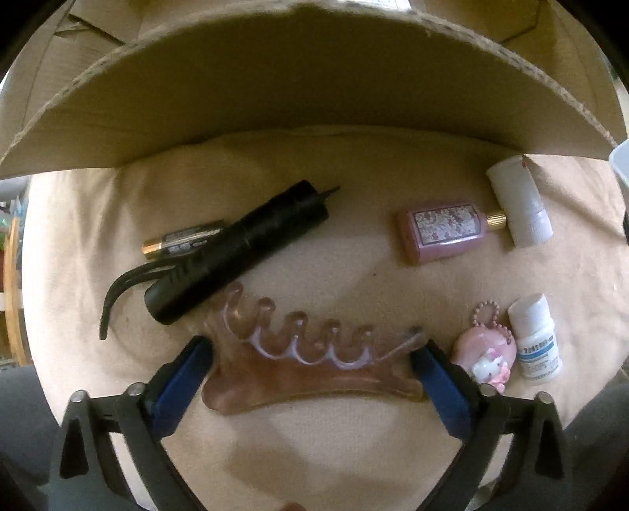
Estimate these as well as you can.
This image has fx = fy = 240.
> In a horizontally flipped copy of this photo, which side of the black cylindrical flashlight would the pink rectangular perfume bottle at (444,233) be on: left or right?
Left
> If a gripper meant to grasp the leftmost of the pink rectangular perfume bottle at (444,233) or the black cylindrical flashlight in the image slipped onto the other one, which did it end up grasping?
The pink rectangular perfume bottle
